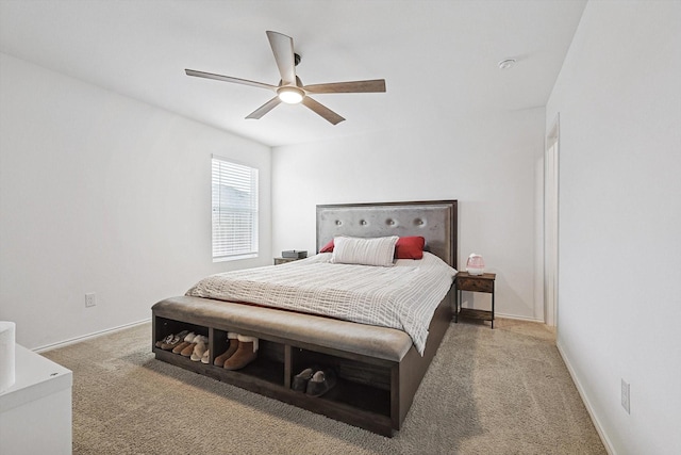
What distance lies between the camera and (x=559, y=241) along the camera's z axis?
2.56 metres

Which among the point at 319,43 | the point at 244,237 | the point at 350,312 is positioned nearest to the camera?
the point at 350,312

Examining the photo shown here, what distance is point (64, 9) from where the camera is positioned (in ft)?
6.31

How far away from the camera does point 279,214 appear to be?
5.18m

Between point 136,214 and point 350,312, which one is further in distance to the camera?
point 136,214

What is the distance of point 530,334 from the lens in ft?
9.96

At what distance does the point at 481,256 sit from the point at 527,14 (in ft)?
8.07

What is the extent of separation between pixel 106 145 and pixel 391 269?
10.3ft

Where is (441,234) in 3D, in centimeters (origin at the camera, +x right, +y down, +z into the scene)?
(125, 9, 378)

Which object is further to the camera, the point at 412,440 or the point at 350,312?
the point at 350,312

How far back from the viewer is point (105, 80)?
2855 mm

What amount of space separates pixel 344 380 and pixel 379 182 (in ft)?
9.62

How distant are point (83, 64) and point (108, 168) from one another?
0.94 m

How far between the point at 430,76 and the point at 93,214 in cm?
345

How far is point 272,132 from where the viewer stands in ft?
14.4

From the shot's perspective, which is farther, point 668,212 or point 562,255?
point 562,255

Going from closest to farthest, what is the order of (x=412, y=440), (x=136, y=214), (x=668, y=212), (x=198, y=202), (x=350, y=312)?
(x=668, y=212), (x=412, y=440), (x=350, y=312), (x=136, y=214), (x=198, y=202)

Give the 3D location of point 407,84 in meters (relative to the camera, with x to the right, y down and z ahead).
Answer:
(0.64, -1.37, 2.92)

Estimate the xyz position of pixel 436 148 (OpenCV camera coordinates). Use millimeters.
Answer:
(1249, -1021, 3953)

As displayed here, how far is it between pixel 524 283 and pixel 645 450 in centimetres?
258

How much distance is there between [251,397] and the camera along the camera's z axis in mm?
1886

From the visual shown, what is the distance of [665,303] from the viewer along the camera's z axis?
3.26 ft

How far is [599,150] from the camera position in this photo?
5.29 ft
